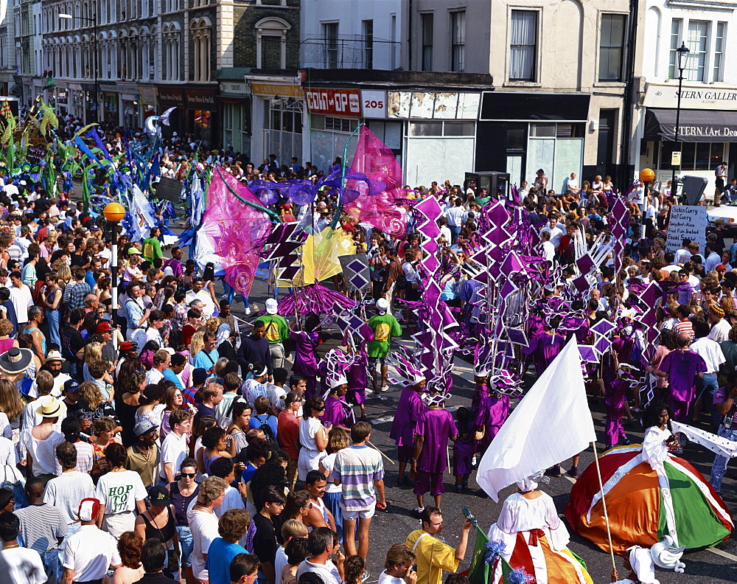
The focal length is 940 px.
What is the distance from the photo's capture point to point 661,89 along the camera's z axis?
30141 millimetres

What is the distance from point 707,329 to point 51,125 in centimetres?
2263

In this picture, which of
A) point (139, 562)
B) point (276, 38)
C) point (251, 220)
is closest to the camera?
point (139, 562)

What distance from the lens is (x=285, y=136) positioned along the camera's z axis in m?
35.4

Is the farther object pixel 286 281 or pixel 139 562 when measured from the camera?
pixel 286 281

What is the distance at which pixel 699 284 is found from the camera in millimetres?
13508

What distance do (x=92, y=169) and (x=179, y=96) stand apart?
2195cm

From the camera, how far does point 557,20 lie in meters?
28.5

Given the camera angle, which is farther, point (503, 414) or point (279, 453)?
point (503, 414)

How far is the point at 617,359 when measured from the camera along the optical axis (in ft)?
36.2

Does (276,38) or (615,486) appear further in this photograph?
(276,38)

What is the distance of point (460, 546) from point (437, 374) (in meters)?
3.75

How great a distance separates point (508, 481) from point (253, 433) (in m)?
2.10

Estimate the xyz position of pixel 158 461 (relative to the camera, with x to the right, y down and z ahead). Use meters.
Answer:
(-1.73, 1.40, 7.78)

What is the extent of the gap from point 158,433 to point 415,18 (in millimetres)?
25568

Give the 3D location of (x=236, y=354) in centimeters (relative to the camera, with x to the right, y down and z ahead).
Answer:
(-155, 73, 1104)

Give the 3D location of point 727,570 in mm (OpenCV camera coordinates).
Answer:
(3058, 2368, 8008)

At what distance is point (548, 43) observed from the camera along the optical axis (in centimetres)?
2861

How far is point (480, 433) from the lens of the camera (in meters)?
9.36

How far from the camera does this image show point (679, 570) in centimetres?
791

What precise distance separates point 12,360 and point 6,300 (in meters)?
3.14

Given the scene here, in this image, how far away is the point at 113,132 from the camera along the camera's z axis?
43.7m

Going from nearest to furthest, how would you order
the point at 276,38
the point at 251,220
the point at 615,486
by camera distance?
the point at 615,486
the point at 251,220
the point at 276,38
